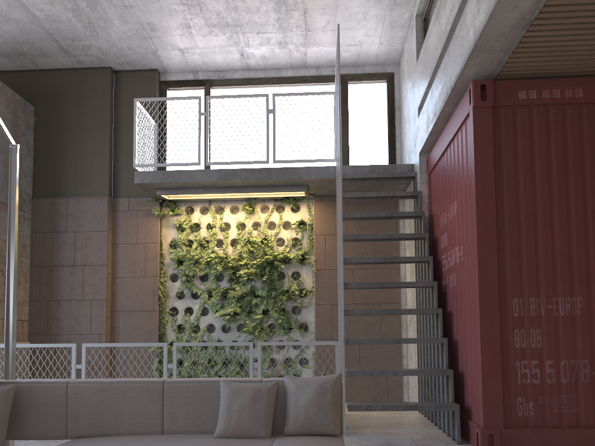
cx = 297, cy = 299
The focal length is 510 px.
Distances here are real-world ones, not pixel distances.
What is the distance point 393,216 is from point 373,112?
8.22 feet

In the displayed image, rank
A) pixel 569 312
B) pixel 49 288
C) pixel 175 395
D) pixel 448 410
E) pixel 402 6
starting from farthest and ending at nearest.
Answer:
pixel 49 288, pixel 402 6, pixel 448 410, pixel 569 312, pixel 175 395

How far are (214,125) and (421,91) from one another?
328 cm

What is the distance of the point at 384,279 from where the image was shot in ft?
23.8

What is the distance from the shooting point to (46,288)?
7453 millimetres

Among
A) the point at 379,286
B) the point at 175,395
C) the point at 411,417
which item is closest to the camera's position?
the point at 175,395

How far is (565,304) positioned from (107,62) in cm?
701

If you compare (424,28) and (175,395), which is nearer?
(175,395)

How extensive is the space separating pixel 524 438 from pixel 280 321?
3.89 m

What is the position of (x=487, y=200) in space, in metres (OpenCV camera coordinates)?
(1.57, -0.83, 4.22)

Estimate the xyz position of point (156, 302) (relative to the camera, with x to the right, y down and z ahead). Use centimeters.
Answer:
(-207, 5, 748)

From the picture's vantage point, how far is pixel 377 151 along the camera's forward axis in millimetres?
7610

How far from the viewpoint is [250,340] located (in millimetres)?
7496

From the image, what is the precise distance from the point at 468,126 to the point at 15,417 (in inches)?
165

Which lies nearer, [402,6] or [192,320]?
[402,6]

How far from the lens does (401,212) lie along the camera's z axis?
5.94 m

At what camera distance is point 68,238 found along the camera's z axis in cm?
749

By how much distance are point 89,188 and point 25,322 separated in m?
2.15

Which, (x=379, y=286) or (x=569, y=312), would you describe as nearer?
(x=569, y=312)

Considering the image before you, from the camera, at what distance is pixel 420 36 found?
628 cm

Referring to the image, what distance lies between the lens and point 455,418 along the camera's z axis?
460cm

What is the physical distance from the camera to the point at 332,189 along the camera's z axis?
23.2 feet

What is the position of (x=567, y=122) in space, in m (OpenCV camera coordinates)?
(2.25, -1.48, 4.25)
